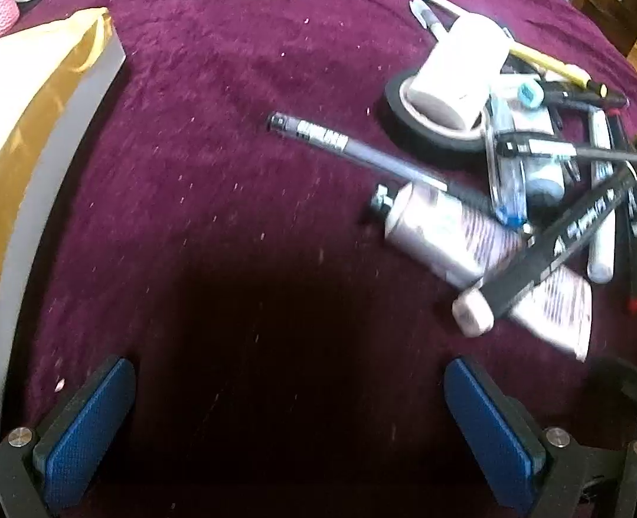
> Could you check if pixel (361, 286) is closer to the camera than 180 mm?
yes
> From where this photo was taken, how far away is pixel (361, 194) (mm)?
142 mm
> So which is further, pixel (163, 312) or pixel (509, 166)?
pixel (509, 166)
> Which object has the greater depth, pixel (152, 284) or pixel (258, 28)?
pixel (258, 28)
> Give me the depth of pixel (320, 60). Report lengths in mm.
184 mm
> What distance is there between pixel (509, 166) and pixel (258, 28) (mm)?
174 mm
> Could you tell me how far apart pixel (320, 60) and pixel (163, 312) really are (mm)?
158 mm
